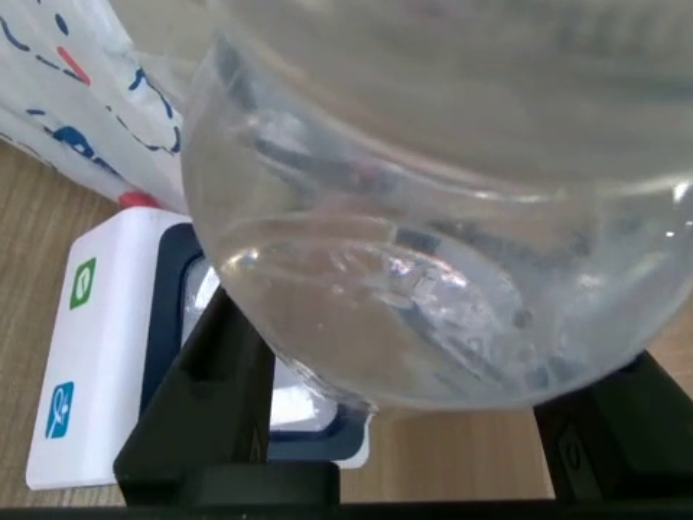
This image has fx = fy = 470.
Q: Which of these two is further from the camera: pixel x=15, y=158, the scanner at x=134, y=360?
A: pixel x=15, y=158
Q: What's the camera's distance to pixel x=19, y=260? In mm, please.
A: 187mm
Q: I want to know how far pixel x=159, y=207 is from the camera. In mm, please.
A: 210mm
